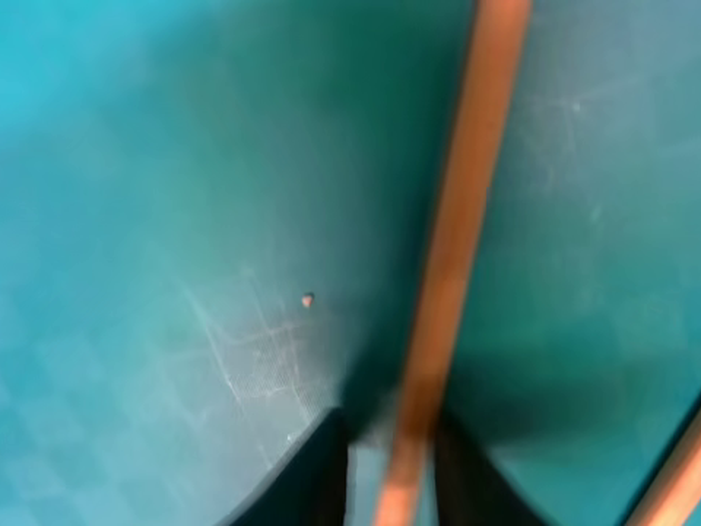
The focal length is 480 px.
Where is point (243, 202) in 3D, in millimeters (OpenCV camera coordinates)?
(-19, -11, 87)

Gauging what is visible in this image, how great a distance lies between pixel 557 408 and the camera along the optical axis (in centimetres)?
9.1

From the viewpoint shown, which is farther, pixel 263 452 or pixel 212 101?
pixel 263 452

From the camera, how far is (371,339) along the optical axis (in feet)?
0.301

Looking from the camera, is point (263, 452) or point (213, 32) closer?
point (213, 32)

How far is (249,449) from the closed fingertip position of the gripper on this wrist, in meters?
0.032

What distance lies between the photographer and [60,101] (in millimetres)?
87

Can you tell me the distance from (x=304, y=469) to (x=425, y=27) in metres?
0.069

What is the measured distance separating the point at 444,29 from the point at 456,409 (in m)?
0.070

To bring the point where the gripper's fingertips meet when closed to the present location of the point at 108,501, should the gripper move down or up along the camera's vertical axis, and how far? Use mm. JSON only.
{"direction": "down", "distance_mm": 22}

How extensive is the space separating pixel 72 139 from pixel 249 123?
0.033 m

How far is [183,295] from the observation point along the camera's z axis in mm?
95

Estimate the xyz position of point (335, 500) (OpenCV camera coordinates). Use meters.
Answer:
(-0.002, 0.039, 0.078)

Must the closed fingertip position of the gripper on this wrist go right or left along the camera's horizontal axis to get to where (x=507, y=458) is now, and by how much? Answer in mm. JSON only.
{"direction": "right", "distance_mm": 25}

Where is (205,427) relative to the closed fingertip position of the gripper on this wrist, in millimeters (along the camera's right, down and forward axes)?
(-39, 1, 10)

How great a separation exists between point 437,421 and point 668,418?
4.6 cm

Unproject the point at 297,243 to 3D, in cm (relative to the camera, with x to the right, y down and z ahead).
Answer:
(-1.0, -0.4, 8.8)

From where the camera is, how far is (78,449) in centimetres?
11.2

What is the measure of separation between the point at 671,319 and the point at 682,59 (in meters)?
0.045

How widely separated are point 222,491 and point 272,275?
55 mm

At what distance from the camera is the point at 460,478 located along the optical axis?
66 millimetres

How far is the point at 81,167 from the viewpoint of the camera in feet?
0.295

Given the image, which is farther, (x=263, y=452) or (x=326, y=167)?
(x=263, y=452)

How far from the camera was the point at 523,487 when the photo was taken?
9.8 centimetres

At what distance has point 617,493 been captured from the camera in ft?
0.311
